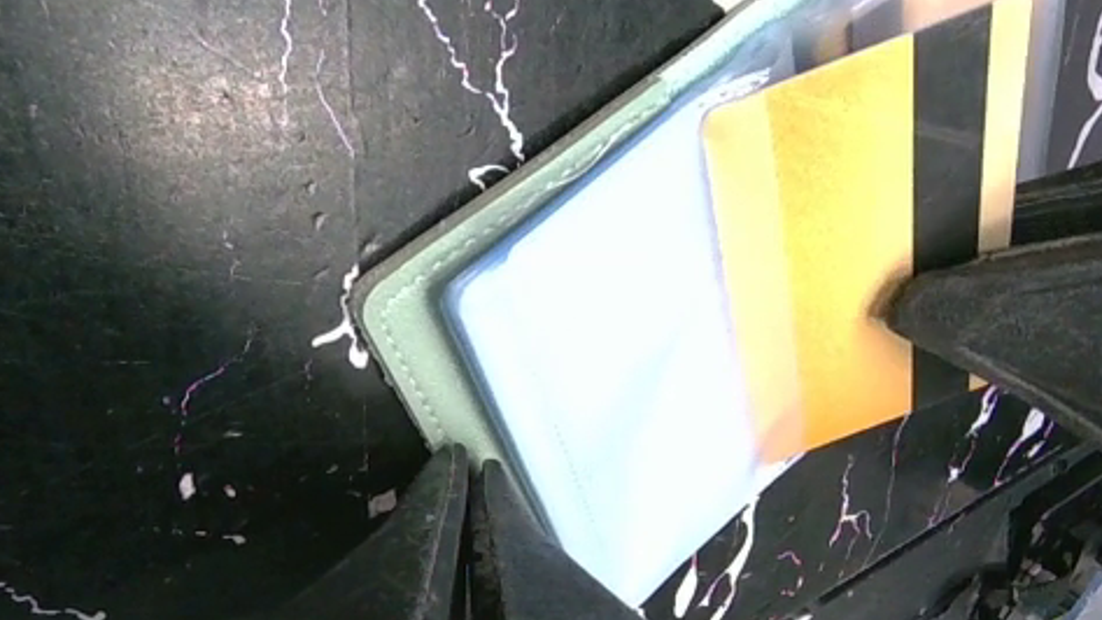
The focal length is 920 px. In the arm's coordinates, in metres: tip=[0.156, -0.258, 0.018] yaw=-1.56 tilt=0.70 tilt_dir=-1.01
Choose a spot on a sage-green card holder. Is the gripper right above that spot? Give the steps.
Sage-green card holder: pixel (408, 297)
Where the gripper would land: (451, 464)
Gap right in the image ~ -0.009 m
Gap up in the image ~ 0.035 m
Image right, in the arm's axes = (cos(yaw), sin(yaw)) = (cos(-1.56), sin(-1.56)) = (0.011, -1.000)
Image up, in the arm's axes = (-sin(yaw), cos(yaw)) = (1.000, 0.011)
Move = gap right * image right + gap up * image up = -0.009 * (0.011, -1.000) + 0.035 * (1.000, 0.011) = (0.035, 0.009) m
Goal = tip + move = (0.156, -0.258) + (0.035, 0.009) = (0.191, -0.249) m
Length of the move = sqrt(0.035**2 + 0.009**2) = 0.036 m
Lined up (within 0.02 m)? 0.036 >= 0.02, so no
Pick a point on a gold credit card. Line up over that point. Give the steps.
Gold credit card: pixel (844, 238)
Where the gripper would land: (451, 464)
Gap right in the image ~ 0.070 m
Gap up in the image ~ 0.030 m
Image right, in the arm's axes = (cos(yaw), sin(yaw)) = (cos(-1.56), sin(-1.56)) = (0.011, -1.000)
Image up, in the arm's axes = (-sin(yaw), cos(yaw)) = (1.000, 0.011)
Move = gap right * image right + gap up * image up = 0.070 * (0.011, -1.000) + 0.030 * (1.000, 0.011) = (0.031, -0.070) m
Goal = tip + move = (0.156, -0.258) + (0.031, -0.070) = (0.187, -0.328) m
Length of the move = sqrt(0.031**2 + (-0.070)**2) = 0.077 m
Lined up already (within 0.02 m)? 0.077 >= 0.02, so no
